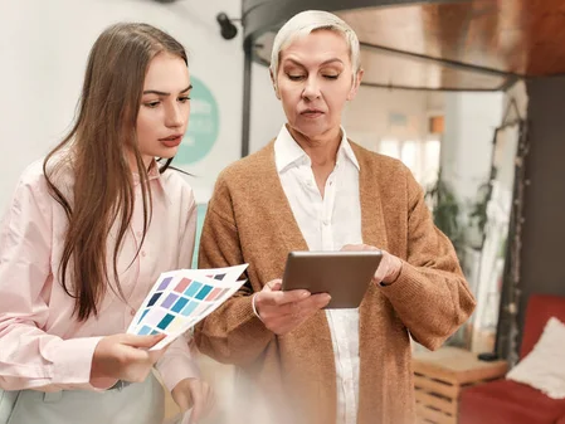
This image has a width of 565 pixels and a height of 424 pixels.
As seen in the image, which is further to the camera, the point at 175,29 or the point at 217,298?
the point at 175,29

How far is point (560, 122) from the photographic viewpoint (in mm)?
4853

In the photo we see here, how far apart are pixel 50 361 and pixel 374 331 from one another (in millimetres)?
695

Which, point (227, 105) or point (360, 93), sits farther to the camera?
point (227, 105)

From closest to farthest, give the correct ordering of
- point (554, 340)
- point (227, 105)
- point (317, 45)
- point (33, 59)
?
point (317, 45) < point (554, 340) < point (33, 59) < point (227, 105)

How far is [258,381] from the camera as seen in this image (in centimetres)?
163

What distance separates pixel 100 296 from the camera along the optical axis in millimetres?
1381

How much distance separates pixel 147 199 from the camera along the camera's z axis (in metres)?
1.47

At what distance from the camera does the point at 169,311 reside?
4.17 ft

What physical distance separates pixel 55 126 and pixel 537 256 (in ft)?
11.7

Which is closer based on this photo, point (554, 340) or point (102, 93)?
point (102, 93)

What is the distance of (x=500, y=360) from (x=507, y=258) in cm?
71

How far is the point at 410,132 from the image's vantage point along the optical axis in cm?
505

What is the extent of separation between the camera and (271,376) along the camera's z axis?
1.61 m

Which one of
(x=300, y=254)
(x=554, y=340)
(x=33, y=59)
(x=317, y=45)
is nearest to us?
(x=300, y=254)

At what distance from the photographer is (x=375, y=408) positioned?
1618mm

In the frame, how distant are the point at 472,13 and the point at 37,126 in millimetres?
3501

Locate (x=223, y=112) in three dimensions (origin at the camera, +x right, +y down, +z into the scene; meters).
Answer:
(-0.50, -0.85, 6.15)

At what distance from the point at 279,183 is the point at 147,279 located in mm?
364

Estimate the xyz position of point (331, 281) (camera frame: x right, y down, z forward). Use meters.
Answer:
(0.09, 0.13, 1.33)

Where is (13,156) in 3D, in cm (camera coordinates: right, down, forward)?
(-194, -40, 524)

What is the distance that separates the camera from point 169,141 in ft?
4.70

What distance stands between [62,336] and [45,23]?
14.3 feet
